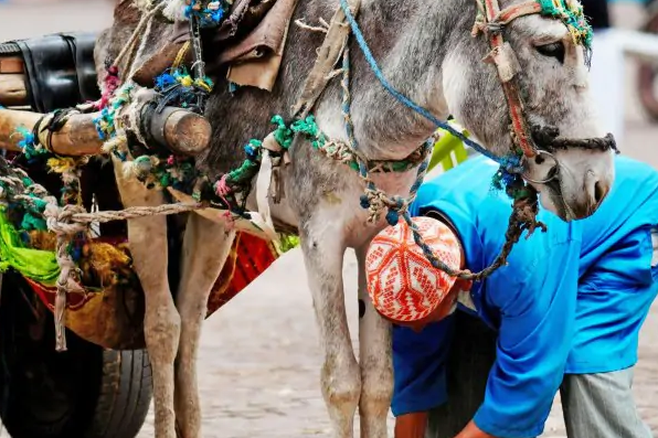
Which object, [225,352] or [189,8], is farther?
[225,352]

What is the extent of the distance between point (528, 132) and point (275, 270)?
36.0 feet

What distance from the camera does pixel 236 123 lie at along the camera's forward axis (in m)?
10.2

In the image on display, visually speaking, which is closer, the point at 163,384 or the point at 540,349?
the point at 540,349

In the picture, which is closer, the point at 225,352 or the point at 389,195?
the point at 389,195

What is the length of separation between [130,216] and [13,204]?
17.2 inches

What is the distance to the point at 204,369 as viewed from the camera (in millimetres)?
15452

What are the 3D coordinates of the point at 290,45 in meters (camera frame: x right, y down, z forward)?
(-0.10, -0.46, 10.04)

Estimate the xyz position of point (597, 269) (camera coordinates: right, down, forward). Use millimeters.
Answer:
(704, 133, 9978)

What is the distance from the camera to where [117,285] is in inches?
447

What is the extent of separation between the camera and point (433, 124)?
9.49 meters

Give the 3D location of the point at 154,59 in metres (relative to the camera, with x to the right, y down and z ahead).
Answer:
(-0.47, -0.43, 10.30)

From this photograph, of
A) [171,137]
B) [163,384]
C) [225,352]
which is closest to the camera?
[171,137]

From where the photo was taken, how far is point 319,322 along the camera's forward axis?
9805 mm

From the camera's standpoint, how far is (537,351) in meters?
9.52

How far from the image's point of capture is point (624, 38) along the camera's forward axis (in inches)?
1136

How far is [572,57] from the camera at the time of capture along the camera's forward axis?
9002 mm

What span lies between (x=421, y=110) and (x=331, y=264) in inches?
22.0

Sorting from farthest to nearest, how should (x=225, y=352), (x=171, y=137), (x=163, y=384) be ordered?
1. (x=225, y=352)
2. (x=163, y=384)
3. (x=171, y=137)

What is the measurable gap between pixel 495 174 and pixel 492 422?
66 cm

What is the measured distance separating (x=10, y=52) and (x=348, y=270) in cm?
702

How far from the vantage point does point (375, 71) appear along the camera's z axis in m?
9.53

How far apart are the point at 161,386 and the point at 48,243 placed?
0.60 meters
